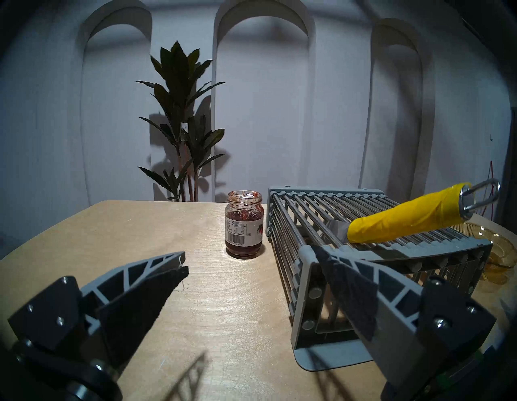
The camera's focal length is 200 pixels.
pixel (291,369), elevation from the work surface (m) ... 0.000
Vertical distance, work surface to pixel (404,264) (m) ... 0.081
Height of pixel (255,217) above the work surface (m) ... 0.059
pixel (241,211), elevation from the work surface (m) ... 0.068
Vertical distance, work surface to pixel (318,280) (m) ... 0.073
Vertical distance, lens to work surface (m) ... 0.164
